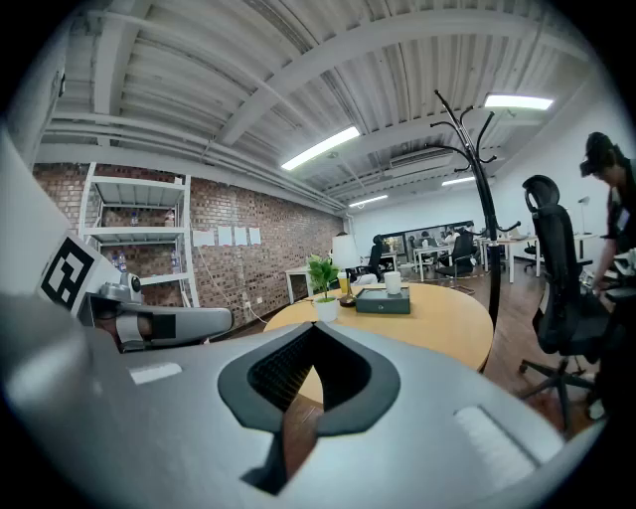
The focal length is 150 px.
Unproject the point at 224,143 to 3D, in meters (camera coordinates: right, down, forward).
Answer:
(-1.228, -1.419, 1.583)

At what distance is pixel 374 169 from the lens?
130.90 inches

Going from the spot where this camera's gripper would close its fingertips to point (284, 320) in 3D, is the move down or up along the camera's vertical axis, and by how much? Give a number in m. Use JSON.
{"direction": "down", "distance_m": 0.293}

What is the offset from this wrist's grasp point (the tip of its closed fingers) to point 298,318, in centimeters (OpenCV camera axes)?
(-8.0, 28.1, 59.2)

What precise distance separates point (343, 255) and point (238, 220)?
2120 mm

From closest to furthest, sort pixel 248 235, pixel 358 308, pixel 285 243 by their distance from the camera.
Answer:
pixel 358 308, pixel 248 235, pixel 285 243

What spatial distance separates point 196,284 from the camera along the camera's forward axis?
1.624m

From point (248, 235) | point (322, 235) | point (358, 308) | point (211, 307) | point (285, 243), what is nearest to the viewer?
point (358, 308)

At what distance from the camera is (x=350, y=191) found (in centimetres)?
399.0

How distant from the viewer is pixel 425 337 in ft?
1.209

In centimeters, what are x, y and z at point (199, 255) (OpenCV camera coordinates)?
(-154.6, 7.7, 170.9)

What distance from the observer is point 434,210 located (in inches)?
158.97

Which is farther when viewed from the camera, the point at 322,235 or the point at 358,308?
the point at 322,235

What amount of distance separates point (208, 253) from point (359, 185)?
3.686 m

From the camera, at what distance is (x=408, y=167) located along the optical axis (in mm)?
2705

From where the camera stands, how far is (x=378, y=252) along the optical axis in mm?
2581

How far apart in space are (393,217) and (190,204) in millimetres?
5323

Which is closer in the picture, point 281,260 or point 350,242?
point 350,242

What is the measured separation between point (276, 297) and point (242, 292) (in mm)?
715

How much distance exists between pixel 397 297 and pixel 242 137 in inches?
106.41

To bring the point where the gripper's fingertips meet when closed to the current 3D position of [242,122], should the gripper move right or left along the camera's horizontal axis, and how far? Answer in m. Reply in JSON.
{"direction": "left", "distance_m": 0.842}

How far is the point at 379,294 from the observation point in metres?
0.654

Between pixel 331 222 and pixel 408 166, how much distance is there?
2.920m

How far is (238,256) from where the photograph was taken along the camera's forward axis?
2.212m

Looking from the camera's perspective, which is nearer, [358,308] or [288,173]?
[358,308]

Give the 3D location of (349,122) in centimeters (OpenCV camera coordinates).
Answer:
(50.2, -194.3, 188.0)

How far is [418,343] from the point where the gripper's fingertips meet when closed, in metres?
0.452
